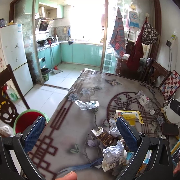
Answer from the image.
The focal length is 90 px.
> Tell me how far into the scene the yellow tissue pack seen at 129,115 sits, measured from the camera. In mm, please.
337 millimetres
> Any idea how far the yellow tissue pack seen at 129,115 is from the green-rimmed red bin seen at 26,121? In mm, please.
618 millimetres
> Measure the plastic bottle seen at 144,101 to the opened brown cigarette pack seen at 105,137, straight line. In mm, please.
336 millimetres
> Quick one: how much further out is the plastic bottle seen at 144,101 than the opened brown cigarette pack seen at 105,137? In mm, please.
162 millimetres
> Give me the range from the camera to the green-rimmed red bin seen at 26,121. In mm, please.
429 millimetres
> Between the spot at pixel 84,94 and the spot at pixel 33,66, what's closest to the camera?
the spot at pixel 84,94
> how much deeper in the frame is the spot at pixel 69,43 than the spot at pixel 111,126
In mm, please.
2036 millimetres
